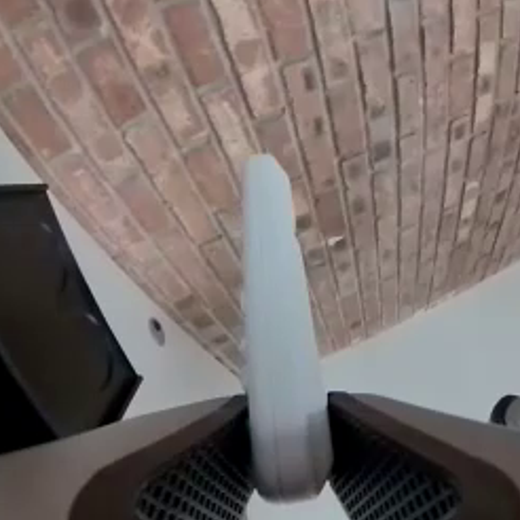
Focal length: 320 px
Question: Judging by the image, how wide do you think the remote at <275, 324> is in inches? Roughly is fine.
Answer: 1 inch

